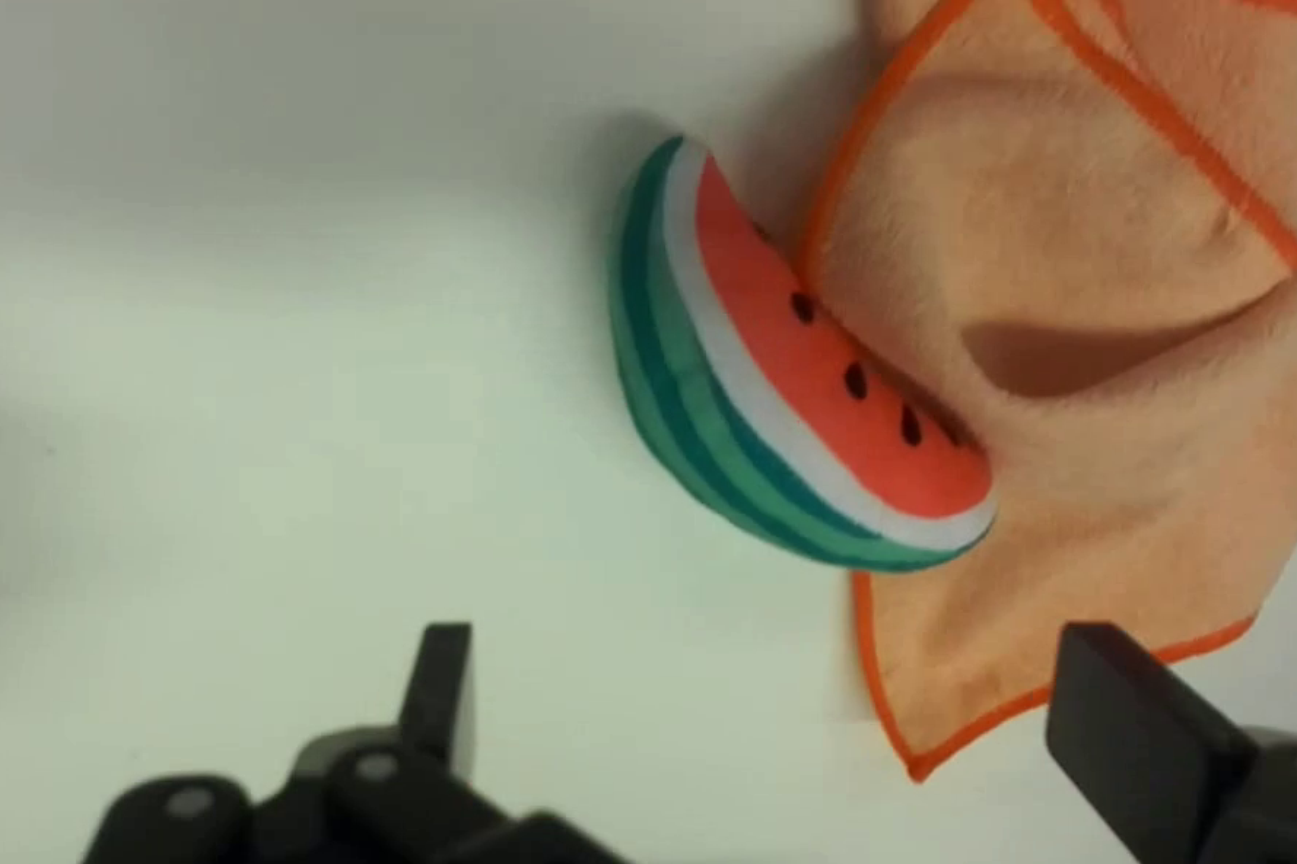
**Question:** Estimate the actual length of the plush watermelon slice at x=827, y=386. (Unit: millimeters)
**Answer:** about 106 millimeters

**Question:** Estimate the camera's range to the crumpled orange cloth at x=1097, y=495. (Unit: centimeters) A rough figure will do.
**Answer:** about 29 centimeters

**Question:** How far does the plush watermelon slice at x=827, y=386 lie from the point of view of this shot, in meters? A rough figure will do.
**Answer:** about 0.24 meters

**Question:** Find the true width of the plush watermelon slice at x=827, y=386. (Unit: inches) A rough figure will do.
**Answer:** about 2 inches

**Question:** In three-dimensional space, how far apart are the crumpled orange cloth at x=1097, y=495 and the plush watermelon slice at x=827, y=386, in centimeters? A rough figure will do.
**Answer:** about 10 centimeters

